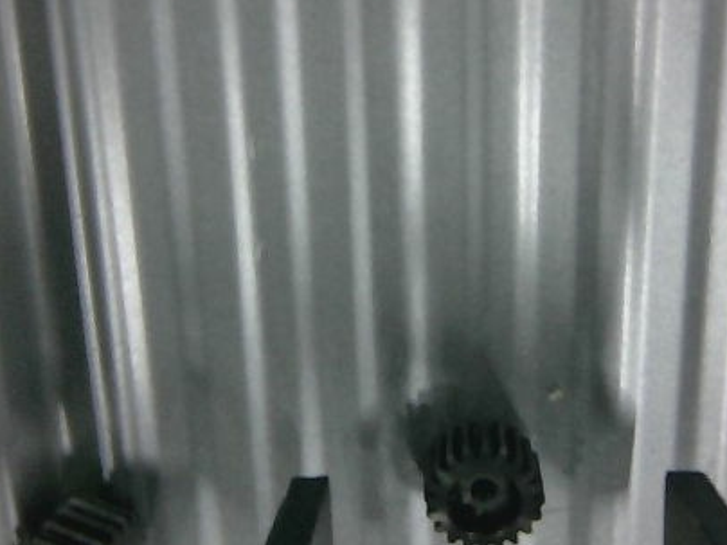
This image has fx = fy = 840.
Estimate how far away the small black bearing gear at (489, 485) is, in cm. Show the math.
True size ≈ 2.1 cm
Endpoints: (424, 493), (541, 480)
Size in the image = √((541 - 424)² + (493 - 480)²) = 118 px
Depth = focal length × true size / size in the image = 840 × 2.1 / 118 = 14.9 cm
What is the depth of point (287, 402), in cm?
15.6
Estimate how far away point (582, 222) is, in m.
0.15
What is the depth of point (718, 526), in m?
0.13
